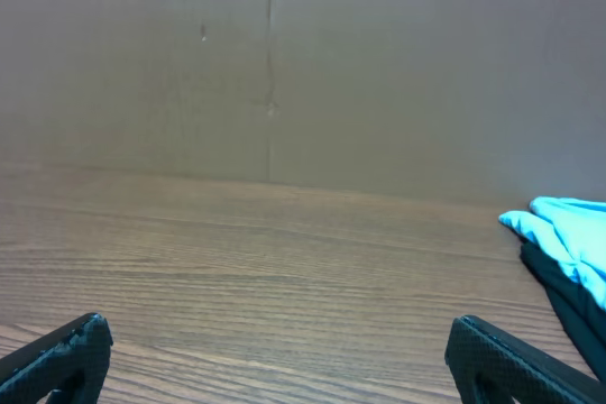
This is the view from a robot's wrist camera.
Operator: Euclidean distance, fingertips → the cloth at 597,338? [centimetres] Tell me briefly.
Robot: About 39.3 cm straight-line.
